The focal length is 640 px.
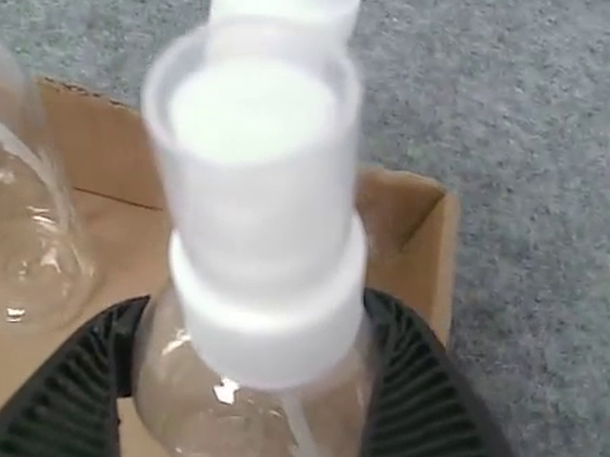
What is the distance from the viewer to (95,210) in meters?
0.270

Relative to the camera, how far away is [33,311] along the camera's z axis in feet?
0.794

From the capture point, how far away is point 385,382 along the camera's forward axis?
10.5 centimetres

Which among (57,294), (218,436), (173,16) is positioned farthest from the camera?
(173,16)

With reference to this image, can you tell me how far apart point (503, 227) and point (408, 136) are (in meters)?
0.063

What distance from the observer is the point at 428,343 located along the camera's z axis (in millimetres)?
111

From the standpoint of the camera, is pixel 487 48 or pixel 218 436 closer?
pixel 218 436

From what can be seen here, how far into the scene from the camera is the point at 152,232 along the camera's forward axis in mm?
269

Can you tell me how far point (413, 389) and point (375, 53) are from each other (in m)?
0.275

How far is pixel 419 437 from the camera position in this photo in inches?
3.65

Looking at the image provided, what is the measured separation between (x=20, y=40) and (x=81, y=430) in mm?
283

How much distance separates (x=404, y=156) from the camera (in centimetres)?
31.4

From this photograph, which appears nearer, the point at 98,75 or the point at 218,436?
the point at 218,436

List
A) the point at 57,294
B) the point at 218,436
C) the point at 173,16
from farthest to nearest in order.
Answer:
1. the point at 173,16
2. the point at 57,294
3. the point at 218,436

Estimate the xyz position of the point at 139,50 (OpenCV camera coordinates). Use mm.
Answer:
(-86, -93, 325)

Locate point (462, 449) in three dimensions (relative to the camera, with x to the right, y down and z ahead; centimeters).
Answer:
(2.1, 3.0, 9.0)

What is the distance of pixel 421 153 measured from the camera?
1.039ft

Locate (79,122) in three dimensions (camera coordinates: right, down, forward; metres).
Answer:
(-0.087, -0.041, 0.243)

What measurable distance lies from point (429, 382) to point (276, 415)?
0.027 metres

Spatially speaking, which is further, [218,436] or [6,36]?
[6,36]

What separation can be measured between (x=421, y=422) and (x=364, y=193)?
15.9cm

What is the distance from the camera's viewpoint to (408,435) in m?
0.093

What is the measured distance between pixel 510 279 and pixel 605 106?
0.402ft
